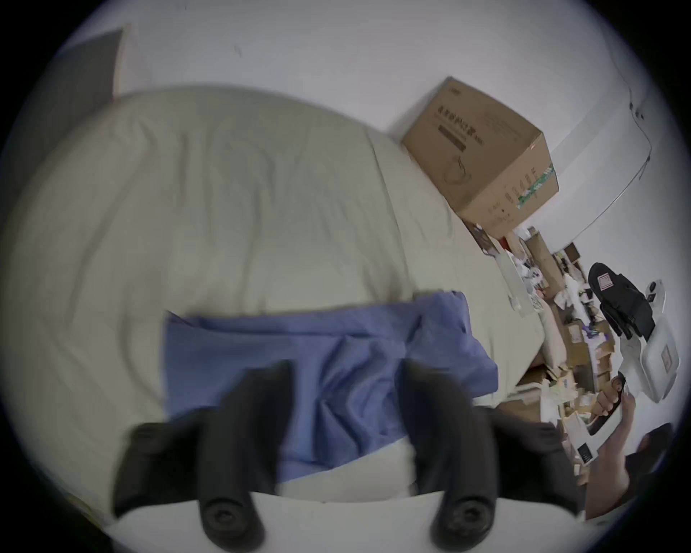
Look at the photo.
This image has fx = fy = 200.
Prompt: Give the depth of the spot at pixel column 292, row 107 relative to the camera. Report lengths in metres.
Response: Approx. 0.555 metres.

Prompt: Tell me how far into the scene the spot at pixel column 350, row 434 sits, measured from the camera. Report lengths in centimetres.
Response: Approx. 16.1 centimetres.

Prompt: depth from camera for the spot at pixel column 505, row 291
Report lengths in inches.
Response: Approx. 23.0 inches.

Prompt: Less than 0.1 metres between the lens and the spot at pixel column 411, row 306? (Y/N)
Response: N.

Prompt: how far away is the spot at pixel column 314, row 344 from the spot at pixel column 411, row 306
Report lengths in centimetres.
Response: Approx. 16.0 centimetres.

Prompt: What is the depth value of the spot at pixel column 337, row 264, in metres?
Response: Approx. 0.271 metres.

